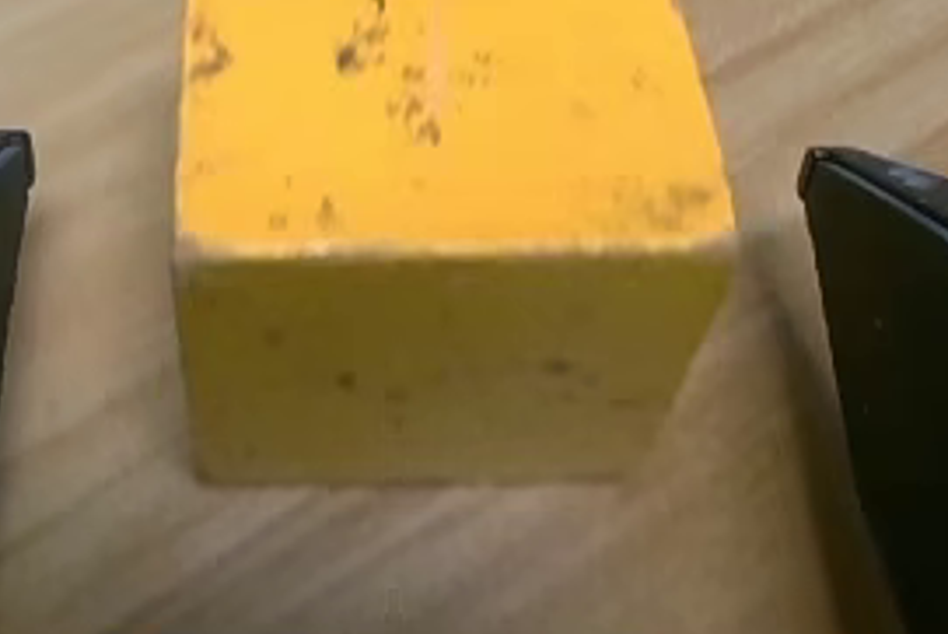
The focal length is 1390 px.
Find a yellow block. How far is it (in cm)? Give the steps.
Pixel: (456, 208)
Opposite edges: (176, 183), (725, 183)
Size in the image = 725 - 176 = 549 px
Actual size: about 3.7 cm
Distance = focal length * actual size / size in the image = 1390 * 3.7 / 549 = 9.4 cm
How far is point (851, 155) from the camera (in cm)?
11.9
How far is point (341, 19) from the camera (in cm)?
10.2
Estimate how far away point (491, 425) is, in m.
0.110
